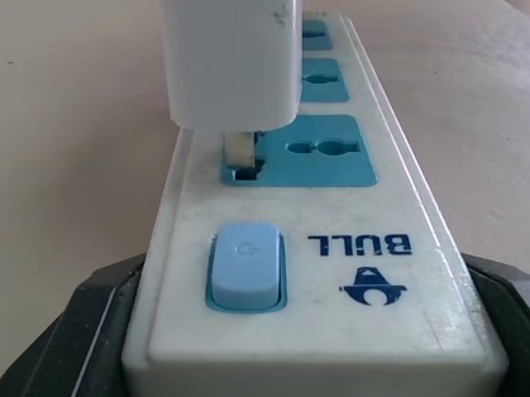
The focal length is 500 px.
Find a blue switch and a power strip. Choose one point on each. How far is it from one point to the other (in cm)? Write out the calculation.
Blue switch: at (246, 282), depth ≈ 7.9 cm
Power strip: at (381, 344), depth ≈ 7.4 cm
Gap across the image ≈ 2.2 cm
Depth gap = 7.9 - 7.4 = 0.5 cm
Distance = sqrt(gap across the image^2 + depth gap^2) = sqrt(2.2^2 + 0.5^2) = 2.3 cm
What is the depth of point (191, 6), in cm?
7.3
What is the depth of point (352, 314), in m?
0.08
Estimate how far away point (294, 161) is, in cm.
11.4
